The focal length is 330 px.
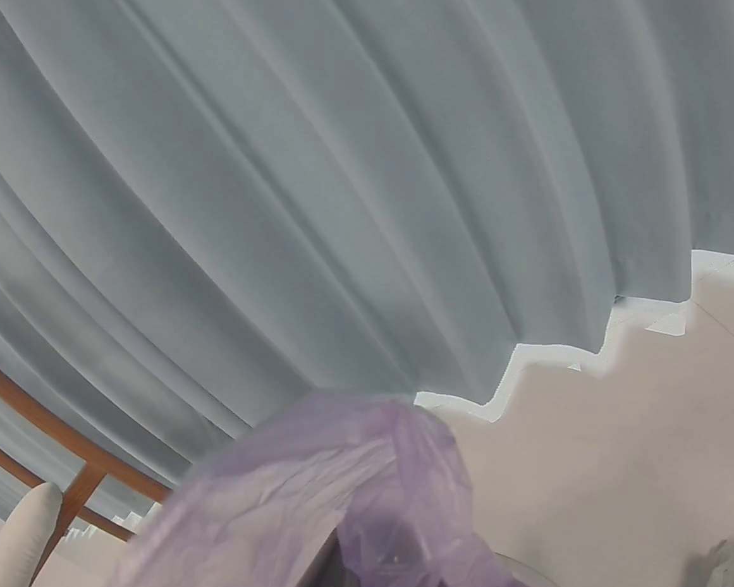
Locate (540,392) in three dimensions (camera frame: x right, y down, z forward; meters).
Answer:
(0.284, 0.152, 0.475)

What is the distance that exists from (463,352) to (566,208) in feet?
0.75

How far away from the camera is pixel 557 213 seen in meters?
0.37

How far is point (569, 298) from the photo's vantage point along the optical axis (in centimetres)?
43.4

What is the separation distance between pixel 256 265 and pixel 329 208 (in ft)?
0.37

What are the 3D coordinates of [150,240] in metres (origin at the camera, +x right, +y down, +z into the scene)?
(-0.293, -0.082, 0.403)

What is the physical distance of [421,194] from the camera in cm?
38.7

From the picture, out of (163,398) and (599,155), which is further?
(163,398)

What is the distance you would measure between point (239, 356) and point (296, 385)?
11.5 cm

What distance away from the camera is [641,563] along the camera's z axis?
0.680ft

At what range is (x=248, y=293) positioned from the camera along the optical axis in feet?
1.26

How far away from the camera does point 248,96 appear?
333 millimetres

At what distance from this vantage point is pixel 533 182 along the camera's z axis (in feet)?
1.19

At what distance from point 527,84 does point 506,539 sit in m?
0.54

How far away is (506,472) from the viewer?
0.40 meters

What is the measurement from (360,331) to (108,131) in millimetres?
418

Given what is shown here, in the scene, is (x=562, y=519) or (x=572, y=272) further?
(x=572, y=272)

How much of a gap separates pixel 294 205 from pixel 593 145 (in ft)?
1.29

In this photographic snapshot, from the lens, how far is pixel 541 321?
0.48 metres

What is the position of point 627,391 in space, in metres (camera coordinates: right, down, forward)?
(0.382, 0.127, 0.381)

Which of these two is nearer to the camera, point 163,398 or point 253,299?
point 253,299
